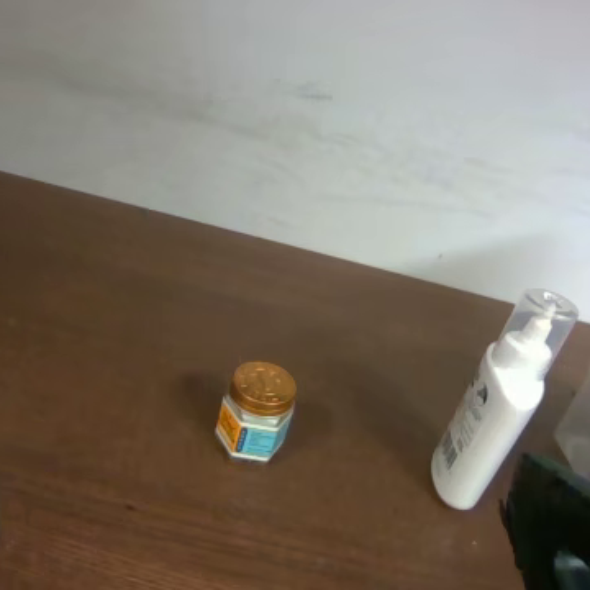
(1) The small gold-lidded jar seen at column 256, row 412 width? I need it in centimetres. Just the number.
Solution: 4.0
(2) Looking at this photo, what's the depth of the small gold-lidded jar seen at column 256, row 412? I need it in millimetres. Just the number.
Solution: 311
